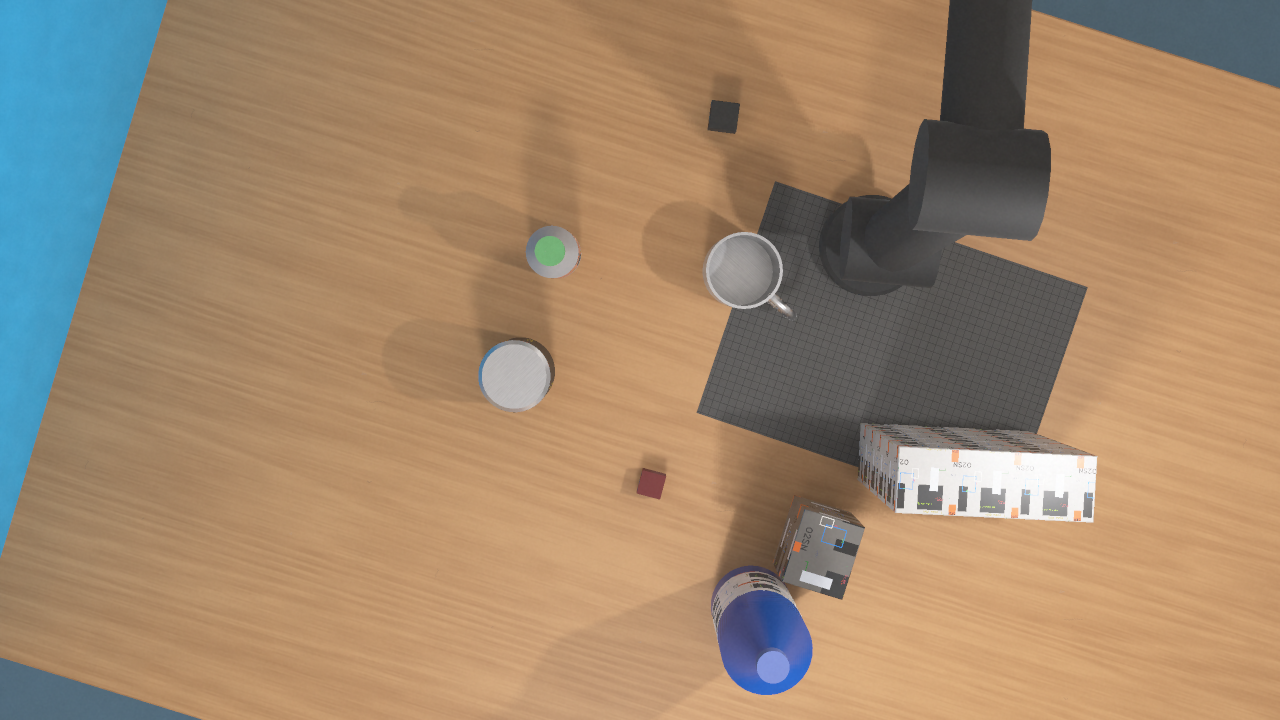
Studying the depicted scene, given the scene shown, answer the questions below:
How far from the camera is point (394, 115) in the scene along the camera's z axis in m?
1.896

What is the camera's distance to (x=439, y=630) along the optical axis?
191.9 cm

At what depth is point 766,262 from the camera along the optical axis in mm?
1899

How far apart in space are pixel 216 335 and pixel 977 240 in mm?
829

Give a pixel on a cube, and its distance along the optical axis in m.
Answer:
[651,483], 1.887 m

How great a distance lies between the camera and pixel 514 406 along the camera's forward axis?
1.799 metres

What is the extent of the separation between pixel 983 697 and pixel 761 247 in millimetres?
548

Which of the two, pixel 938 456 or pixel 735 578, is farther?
pixel 735 578

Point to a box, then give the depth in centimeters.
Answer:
(976, 473), 163.0 centimeters

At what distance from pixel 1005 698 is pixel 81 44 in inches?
46.17

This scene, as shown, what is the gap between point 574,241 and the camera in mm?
1796

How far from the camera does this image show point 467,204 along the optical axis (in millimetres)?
1900

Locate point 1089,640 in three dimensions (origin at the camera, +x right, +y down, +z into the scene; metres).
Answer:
(0.490, 0.306, 1.921)

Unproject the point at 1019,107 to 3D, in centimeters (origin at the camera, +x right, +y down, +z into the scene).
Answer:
(28.1, -18.7, 130.6)

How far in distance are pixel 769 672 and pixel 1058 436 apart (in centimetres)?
49.6

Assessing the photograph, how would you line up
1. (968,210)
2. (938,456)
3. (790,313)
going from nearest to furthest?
(968,210) → (938,456) → (790,313)

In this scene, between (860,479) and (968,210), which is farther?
(860,479)

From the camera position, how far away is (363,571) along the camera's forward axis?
1916 millimetres

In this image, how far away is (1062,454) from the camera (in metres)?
1.630
